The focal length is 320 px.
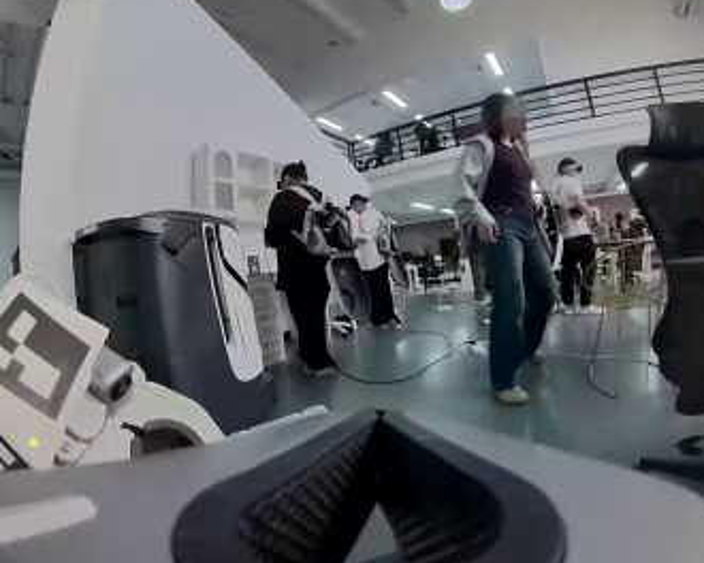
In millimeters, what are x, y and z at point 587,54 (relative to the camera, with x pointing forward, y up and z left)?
(3886, 3880, -4011)

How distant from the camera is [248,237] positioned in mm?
2903

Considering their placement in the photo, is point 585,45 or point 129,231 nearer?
point 129,231

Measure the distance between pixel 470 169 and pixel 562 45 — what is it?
17.752 ft

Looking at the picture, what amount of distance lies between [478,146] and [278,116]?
105.45 inches

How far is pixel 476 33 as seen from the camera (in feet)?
16.040

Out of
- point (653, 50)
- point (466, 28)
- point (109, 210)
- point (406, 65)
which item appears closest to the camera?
point (109, 210)

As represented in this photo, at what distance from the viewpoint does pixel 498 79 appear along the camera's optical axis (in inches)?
236.63

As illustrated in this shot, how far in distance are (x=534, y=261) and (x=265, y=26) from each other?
266.28 inches

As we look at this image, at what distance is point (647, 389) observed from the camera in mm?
1211

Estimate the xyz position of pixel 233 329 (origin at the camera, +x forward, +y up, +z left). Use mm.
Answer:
(1469, -227, 552)

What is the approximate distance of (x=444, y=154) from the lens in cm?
562.8

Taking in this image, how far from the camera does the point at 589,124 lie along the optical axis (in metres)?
3.903

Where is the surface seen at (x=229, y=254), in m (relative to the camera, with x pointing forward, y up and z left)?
(1.511, 0.123, 0.593)

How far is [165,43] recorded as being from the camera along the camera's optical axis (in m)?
2.259

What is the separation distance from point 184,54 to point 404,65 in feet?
16.499

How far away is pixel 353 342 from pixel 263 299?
40.83 inches

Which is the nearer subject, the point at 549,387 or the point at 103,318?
the point at 103,318

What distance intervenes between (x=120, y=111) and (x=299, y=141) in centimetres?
200.5

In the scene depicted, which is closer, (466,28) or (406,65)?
(466,28)

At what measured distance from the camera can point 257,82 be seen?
310.1 cm

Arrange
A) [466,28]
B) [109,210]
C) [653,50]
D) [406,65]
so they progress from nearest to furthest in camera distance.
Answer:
[109,210]
[653,50]
[466,28]
[406,65]

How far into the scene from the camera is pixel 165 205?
2.407 metres
